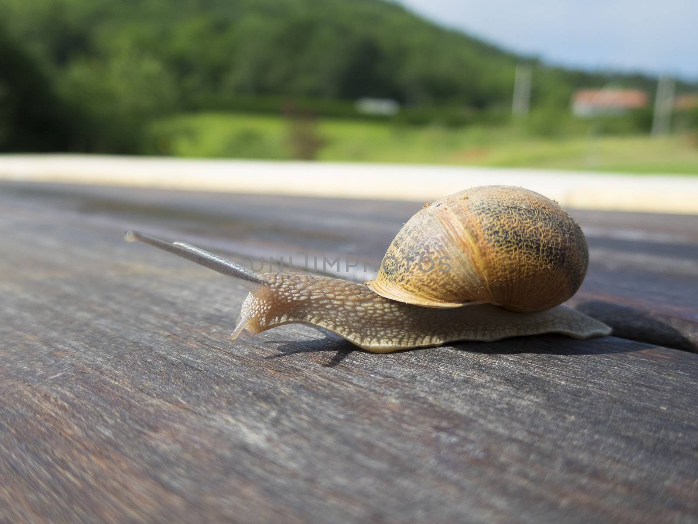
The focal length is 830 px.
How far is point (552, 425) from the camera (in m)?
0.095
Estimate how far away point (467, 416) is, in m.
0.096
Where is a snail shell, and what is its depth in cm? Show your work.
Pixel: (486, 253)
Endpoints: (383, 261), (586, 244)
Apparent size = sqrt((586 - 383)^2 + (261 - 244)^2) = 204 px
Real size: about 3.0 cm
Depth = focal length * real size / apparent size = 830 * 3.0 / 204 = 12.2 cm
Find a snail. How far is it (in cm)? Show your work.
Pixel: (436, 277)
Endpoints: (129, 238), (586, 263)
Apparent size = sqrt((586 - 129)^2 + (263 - 238)^2) = 458 px
Real size: about 6.8 cm
Depth = focal length * real size / apparent size = 830 * 6.8 / 458 = 12.3 cm
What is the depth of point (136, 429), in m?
0.094
